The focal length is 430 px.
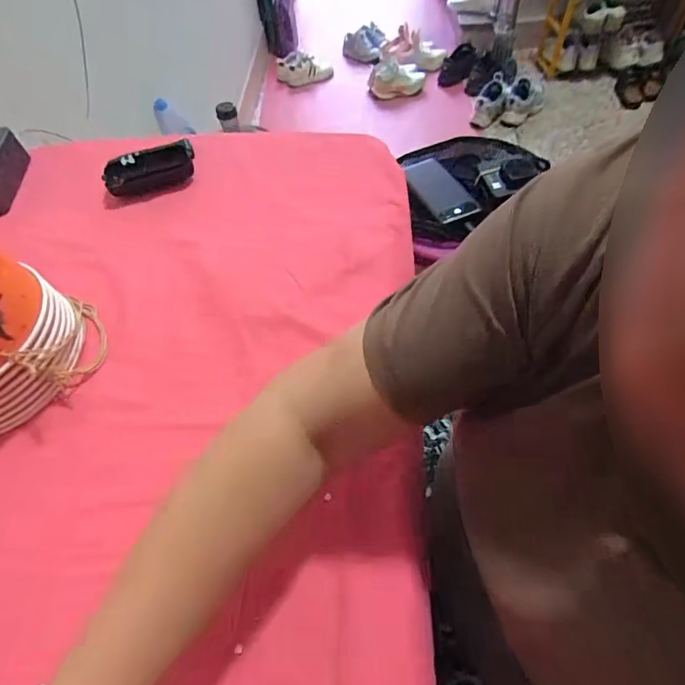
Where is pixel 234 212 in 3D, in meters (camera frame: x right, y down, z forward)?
(-0.132, -0.158, 0.529)

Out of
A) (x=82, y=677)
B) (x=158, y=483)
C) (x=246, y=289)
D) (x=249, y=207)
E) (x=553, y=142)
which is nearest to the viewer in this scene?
(x=82, y=677)

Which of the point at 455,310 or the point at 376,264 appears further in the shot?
the point at 376,264

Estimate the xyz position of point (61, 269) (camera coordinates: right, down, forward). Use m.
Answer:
(-0.317, -0.083, 0.491)

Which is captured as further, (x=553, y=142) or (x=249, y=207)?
(x=553, y=142)

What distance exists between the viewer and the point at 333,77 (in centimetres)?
237.2

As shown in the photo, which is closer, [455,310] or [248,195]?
[455,310]

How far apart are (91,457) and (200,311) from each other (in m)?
0.166

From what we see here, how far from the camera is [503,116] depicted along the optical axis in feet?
6.504

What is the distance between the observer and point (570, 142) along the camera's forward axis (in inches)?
73.00

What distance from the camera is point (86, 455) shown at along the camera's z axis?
0.373 metres

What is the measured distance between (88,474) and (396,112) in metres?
2.300

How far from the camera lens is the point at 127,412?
15.44 inches

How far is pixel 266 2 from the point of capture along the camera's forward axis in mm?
2285

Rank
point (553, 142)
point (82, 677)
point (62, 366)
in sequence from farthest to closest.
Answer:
point (553, 142)
point (62, 366)
point (82, 677)

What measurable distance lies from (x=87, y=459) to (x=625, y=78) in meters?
2.849

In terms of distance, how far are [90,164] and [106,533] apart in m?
0.492

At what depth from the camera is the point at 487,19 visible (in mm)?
2320

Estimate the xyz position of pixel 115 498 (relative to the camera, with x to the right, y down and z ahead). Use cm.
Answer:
(-18.3, 12.6, 35.0)

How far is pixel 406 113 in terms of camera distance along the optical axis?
2.222 m

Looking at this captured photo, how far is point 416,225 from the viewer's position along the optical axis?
2.064ft

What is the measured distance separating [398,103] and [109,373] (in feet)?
7.321

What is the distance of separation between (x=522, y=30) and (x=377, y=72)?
2.849ft
